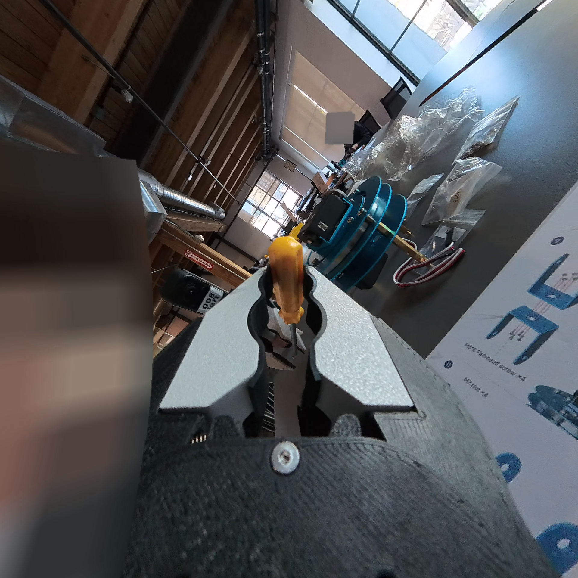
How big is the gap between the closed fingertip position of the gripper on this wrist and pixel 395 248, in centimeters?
17.3

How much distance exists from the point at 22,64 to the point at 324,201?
9.964ft

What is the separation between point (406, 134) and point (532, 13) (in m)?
0.177

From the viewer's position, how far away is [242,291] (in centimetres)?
10.9

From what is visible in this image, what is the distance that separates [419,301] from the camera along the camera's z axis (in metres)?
0.193

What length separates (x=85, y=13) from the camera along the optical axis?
1884 millimetres

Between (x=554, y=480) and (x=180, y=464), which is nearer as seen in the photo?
(x=180, y=464)

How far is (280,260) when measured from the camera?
12.2 centimetres

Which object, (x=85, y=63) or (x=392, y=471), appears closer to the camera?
(x=392, y=471)

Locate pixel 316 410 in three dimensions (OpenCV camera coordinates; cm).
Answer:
(2.5, 11.4, 22.6)

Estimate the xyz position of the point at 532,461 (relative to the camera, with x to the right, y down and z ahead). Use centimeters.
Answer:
(8.8, 6.3, 8.8)

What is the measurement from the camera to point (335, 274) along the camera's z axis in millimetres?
198

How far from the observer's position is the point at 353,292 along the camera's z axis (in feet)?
0.988

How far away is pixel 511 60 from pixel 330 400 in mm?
440

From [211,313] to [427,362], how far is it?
138 millimetres

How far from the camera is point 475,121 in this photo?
273 mm

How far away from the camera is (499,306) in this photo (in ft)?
0.441

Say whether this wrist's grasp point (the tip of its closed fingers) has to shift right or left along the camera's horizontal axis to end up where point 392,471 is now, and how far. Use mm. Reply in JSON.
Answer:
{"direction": "right", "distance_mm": 22}

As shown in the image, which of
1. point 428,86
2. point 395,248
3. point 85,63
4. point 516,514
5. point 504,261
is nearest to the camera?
point 516,514

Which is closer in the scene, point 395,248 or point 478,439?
point 478,439

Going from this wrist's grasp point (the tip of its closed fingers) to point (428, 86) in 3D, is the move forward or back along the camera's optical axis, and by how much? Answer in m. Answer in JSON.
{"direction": "forward", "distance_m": 0.398}

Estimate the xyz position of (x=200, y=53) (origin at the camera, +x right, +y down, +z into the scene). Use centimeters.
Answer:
(-105.4, -281.1, 289.4)

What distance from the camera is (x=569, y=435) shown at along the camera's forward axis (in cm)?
8.4

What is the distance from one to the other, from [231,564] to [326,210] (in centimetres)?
21.3

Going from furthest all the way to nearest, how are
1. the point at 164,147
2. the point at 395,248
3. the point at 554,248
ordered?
the point at 164,147 > the point at 395,248 > the point at 554,248

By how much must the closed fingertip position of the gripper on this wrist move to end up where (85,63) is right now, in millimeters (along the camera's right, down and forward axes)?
(-1652, -1819, 1813)

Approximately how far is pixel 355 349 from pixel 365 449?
3.2 centimetres
